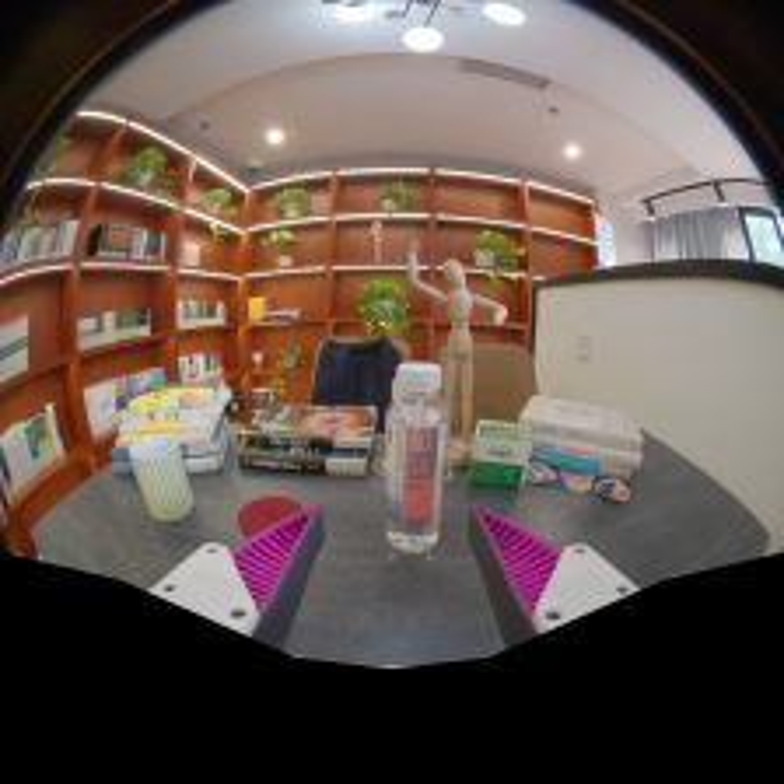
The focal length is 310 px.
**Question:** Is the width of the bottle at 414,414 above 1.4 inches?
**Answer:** yes

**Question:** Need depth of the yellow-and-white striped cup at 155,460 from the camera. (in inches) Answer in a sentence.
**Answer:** The depth of the yellow-and-white striped cup at 155,460 is 10.6 inches.

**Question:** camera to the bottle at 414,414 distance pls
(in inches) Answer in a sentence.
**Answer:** The bottle at 414,414 is at a depth of 9.9 inches.

